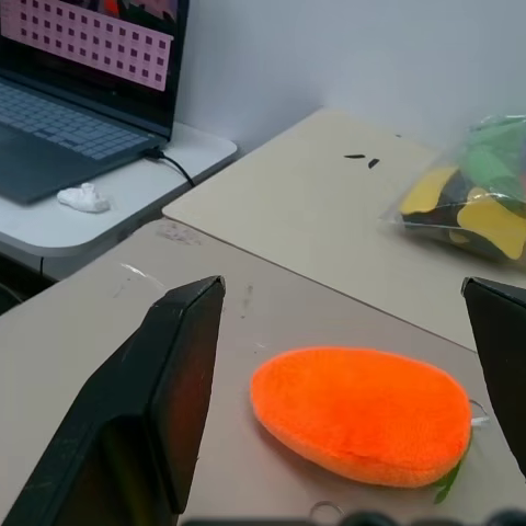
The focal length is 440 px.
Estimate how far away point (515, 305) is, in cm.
8.1
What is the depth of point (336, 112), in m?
0.606
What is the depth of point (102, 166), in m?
0.508
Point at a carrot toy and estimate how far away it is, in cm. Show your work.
Pixel: (364, 414)
Edges: (249, 387), (469, 440)
Size in pixels = sqrt((469 - 249)**2 + (440 - 387)**2) = 226 px
Actual size ~ 9.6 cm
Distance from the camera = focal length * actual size / size in pixels = 440 * 9.6 / 226 = 18.7 cm
